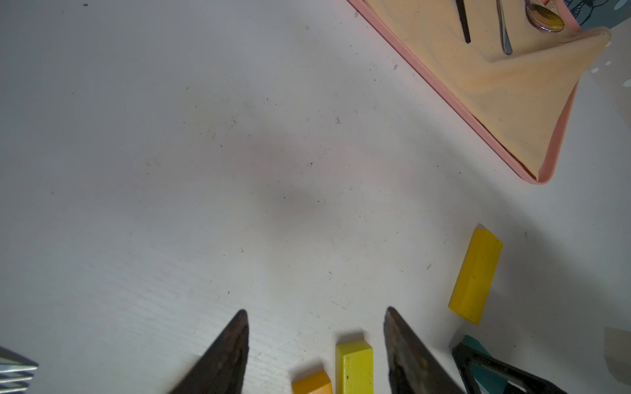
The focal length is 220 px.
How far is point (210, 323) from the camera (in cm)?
16.0
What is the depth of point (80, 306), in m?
0.14
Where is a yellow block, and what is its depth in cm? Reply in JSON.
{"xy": [474, 281], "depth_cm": 23.0}
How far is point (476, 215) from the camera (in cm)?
25.6
